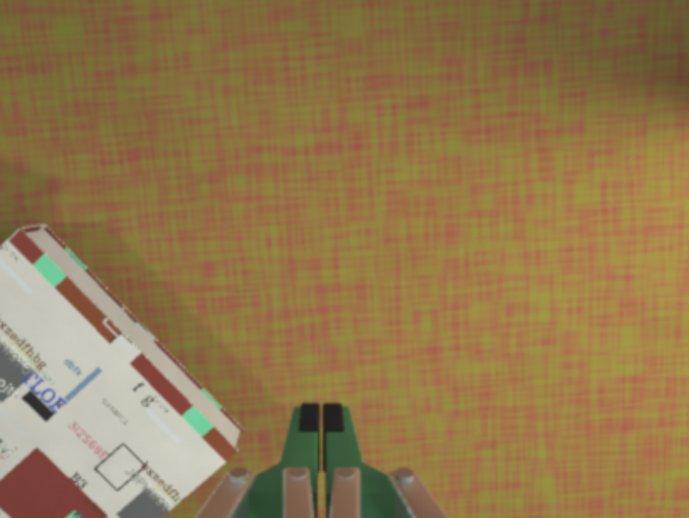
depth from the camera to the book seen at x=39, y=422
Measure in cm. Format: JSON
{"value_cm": 26.2}
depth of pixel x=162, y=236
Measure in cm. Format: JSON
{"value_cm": 27.5}
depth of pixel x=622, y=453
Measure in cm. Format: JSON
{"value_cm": 31.0}
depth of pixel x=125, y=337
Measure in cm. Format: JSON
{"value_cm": 25.8}
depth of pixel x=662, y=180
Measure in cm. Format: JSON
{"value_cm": 28.7}
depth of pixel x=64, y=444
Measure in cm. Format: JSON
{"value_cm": 26.5}
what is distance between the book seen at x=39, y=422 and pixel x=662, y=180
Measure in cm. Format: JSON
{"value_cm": 36.6}
